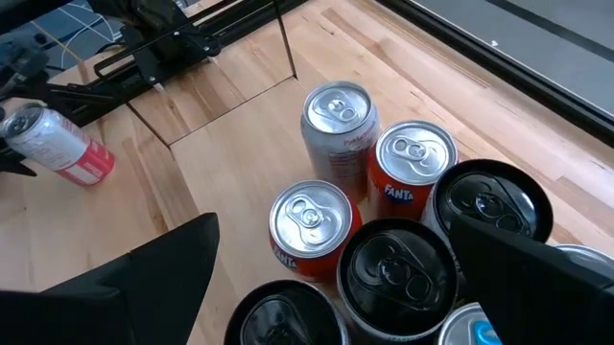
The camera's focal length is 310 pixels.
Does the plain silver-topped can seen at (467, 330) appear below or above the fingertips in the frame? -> below
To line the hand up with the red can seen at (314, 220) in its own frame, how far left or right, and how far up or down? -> left 1.0 cm, then down 4.5 cm
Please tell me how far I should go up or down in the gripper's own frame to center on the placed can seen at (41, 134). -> down 3.3 cm
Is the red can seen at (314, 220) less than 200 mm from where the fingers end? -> yes
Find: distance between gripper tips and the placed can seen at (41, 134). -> 43.5 cm
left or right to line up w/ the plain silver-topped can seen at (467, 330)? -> right
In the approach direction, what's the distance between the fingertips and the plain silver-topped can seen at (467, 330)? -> 1.8 cm
